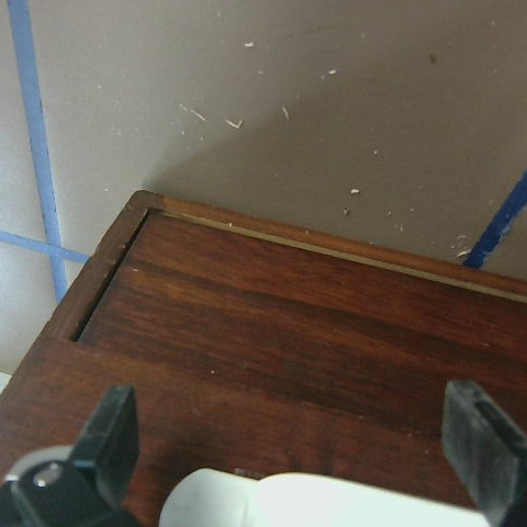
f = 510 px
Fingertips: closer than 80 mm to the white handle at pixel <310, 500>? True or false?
True.
